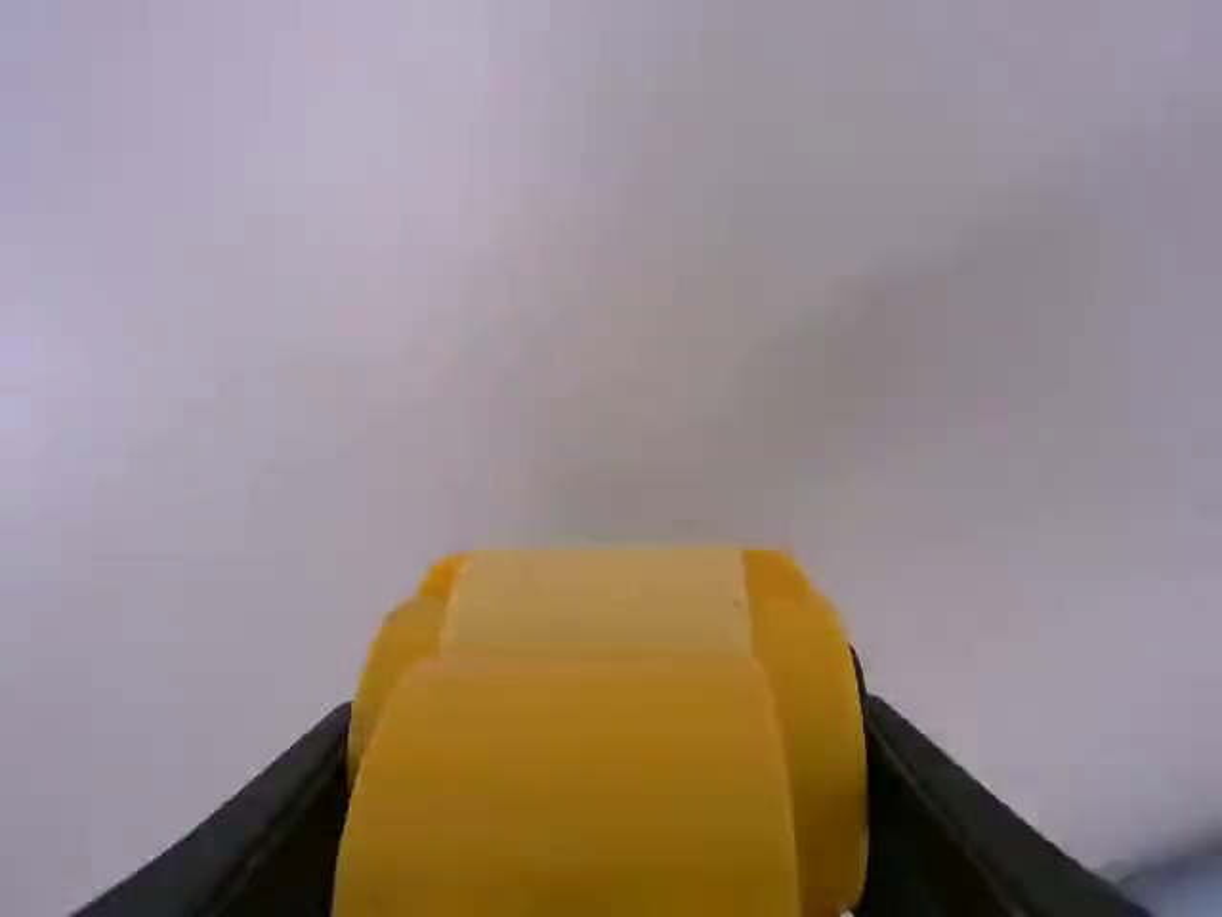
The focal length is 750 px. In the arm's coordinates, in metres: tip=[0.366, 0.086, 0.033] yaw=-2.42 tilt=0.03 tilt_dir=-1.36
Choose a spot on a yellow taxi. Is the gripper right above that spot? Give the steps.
Yellow taxi: at (573, 765)
Going straight down, the gripper lands at: (612, 500)
Offset right in the image: about -0.004 m
Offset up in the image: about 0.025 m, ignoring height (the point only appears below the landing spot because of the viewpoint)
Image right, in the arm's axes = (cos(yaw), sin(yaw)) = (cos(-2.42), sin(-2.42)) = (-0.751, -0.661)
Image up, in the arm's axes = (-sin(yaw), cos(yaw)) = (0.661, -0.751)
Move = offset right * image right + offset up * image up = -0.004 * (-0.751, -0.661) + 0.025 * (0.661, -0.751) = (0.020, -0.016) m
Goal = tip + move = (0.366, 0.086) + (0.020, -0.016) = (0.386, 0.070) m
Distance to move = sqrt(0.020^2 + (-0.016)^2) = 0.026 m
Lined up (within 0.02 m)? 0.026 >= 0.02, so no
